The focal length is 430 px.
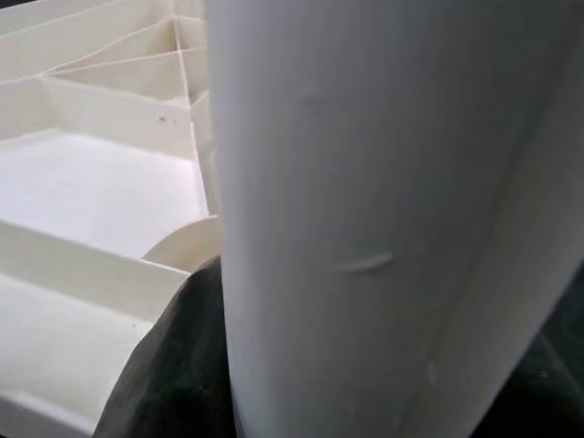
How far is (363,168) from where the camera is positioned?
47mm

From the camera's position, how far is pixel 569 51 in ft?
0.132

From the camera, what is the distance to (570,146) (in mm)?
45

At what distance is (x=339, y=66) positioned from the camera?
44 mm

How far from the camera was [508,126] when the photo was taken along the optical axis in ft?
0.142

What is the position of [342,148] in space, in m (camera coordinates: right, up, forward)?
(0.006, 0.008, 0.047)

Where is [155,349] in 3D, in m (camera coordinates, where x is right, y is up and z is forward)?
(-0.020, -0.019, 0.061)

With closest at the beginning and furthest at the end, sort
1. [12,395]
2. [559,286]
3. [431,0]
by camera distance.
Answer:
[431,0], [559,286], [12,395]

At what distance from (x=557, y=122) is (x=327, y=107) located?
2.4 cm

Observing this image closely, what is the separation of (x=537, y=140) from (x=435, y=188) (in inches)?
0.45

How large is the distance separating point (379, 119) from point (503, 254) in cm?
2.3

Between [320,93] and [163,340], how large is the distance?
0.041m

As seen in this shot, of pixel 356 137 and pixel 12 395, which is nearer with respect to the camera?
pixel 356 137

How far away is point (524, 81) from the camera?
4.1cm

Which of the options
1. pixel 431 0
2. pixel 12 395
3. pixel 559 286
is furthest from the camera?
pixel 12 395

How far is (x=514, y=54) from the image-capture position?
40mm

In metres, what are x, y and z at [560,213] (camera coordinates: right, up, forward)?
(0.032, 0.001, 0.050)

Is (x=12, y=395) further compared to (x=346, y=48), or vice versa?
(x=12, y=395)

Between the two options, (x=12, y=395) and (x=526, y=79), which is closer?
(x=526, y=79)

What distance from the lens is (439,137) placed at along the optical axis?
1.74 inches

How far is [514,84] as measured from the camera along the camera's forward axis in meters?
0.042

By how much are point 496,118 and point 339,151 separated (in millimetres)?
16

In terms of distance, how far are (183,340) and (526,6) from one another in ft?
0.185
